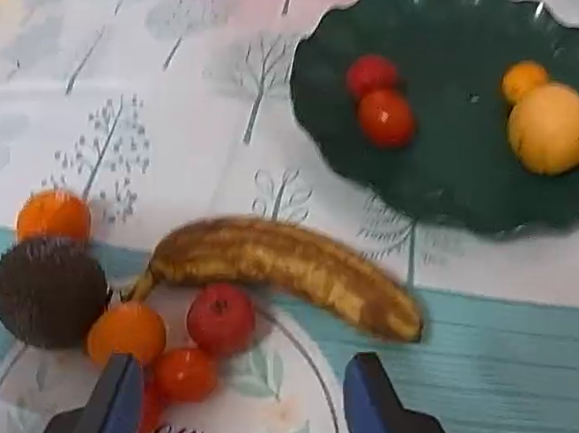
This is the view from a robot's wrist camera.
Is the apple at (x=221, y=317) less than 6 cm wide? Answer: yes
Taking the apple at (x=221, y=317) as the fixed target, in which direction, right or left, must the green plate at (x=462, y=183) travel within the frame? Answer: left
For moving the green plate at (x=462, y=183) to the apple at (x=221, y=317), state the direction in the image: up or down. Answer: down
